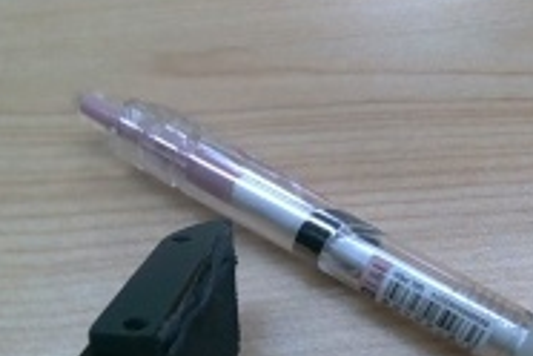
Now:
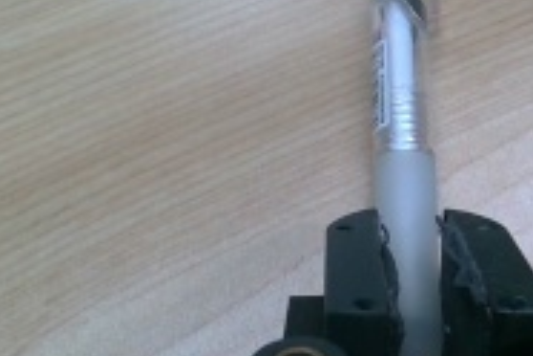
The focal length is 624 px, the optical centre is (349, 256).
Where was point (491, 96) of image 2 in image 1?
out of view
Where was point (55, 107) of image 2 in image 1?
hidden
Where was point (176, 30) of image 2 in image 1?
[344, 201]
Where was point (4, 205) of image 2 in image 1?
hidden
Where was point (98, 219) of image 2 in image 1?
out of view
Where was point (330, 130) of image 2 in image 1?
out of view
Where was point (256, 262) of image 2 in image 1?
out of view
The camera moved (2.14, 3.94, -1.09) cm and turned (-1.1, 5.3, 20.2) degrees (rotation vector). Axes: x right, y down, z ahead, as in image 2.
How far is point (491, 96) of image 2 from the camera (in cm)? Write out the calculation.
Match in image 1: out of view, so can't triangulate
Depth by eye ≈ 12.9 cm
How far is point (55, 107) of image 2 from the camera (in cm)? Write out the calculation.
Match in image 1: hidden, so can't triangulate
Depth by eye ≈ 13.0 cm
